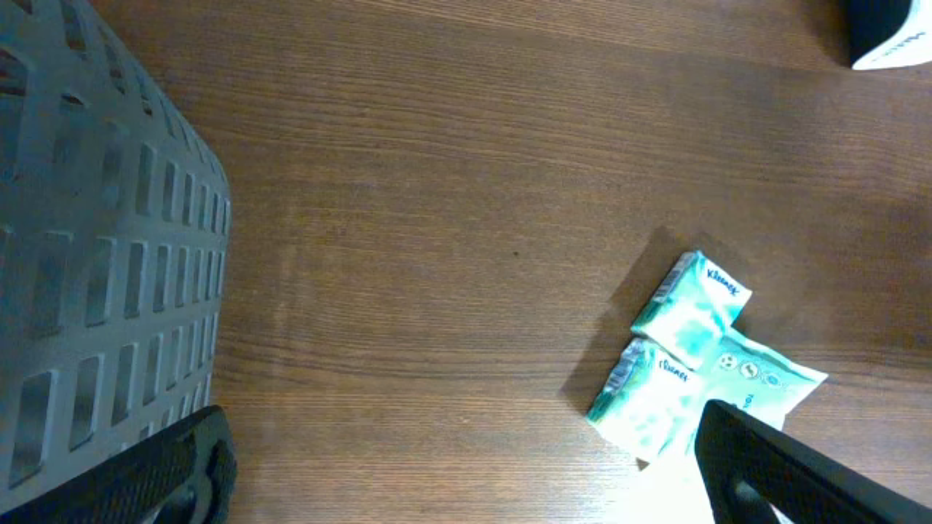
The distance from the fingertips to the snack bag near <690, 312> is 29.8 centimeters.
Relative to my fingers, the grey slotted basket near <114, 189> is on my left.
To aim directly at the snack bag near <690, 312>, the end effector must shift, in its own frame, down.
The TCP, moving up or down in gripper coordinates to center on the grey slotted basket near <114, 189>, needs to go 2.8 centimeters up.
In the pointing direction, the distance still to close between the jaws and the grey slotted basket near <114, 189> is 7.2 centimeters.
